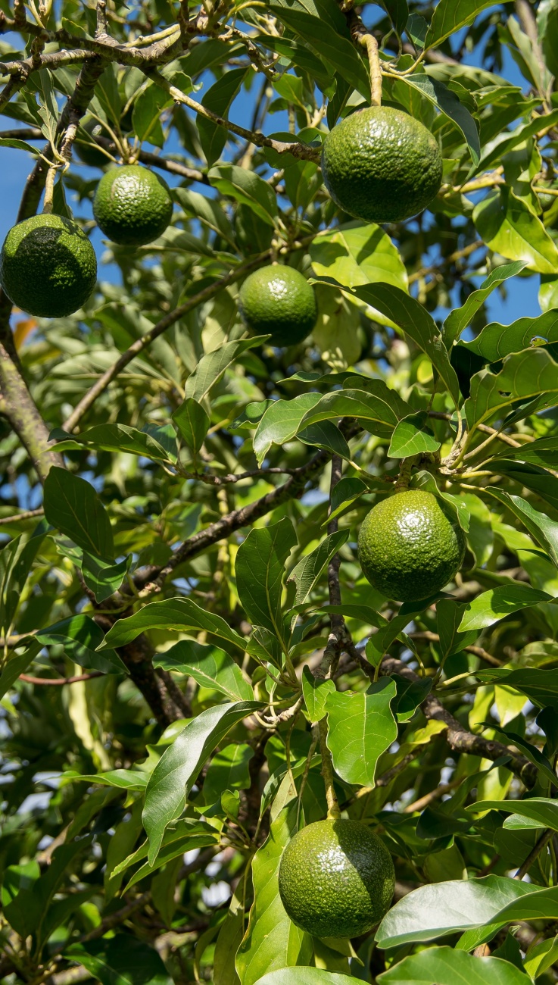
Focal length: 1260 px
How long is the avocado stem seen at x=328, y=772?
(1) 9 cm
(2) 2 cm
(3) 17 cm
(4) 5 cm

(1)

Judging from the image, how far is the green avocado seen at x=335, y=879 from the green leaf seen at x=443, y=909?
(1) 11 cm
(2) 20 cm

(1)

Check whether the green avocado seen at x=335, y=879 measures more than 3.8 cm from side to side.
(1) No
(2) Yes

(2)

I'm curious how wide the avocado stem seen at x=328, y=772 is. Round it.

1 cm

